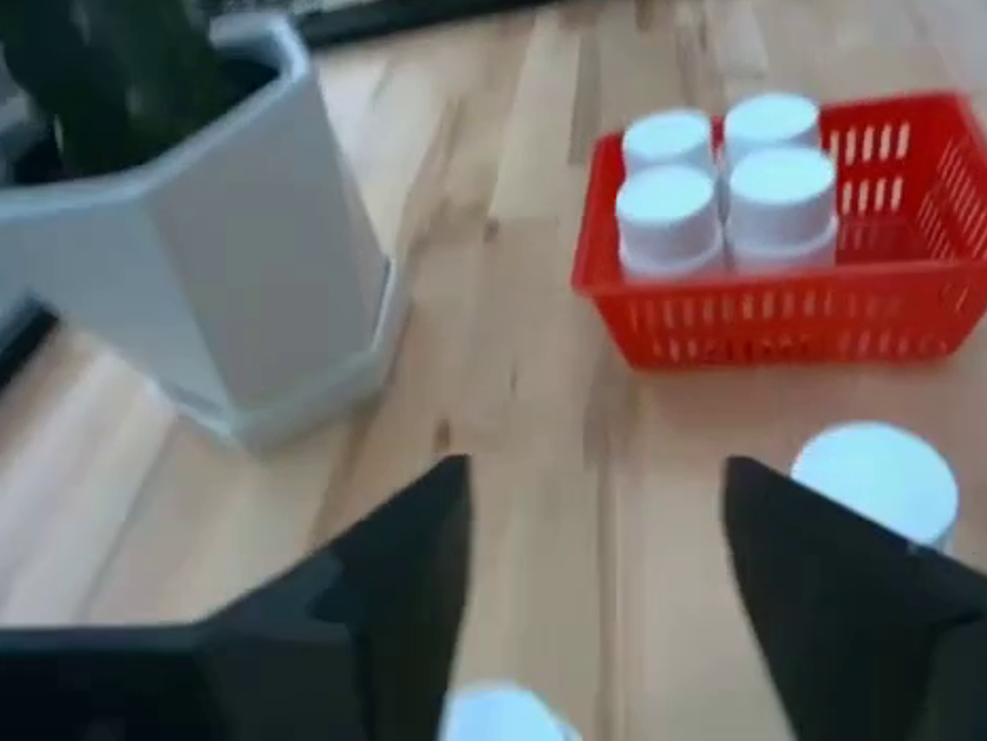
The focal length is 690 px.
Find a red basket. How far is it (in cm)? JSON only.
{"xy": [939, 236], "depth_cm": 29.5}
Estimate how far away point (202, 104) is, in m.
0.259
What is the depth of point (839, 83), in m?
0.467
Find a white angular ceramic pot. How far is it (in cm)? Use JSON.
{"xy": [204, 255], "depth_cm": 25.0}
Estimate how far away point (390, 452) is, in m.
0.318
